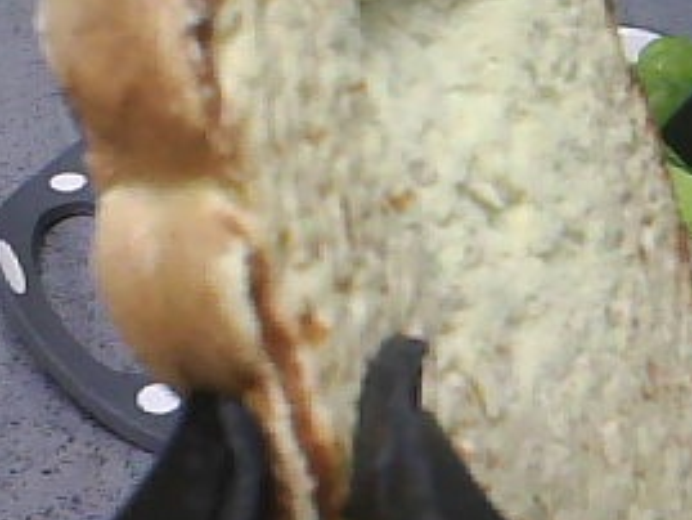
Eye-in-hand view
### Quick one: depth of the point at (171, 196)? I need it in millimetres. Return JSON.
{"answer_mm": 116}

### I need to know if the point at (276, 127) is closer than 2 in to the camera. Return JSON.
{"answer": false}

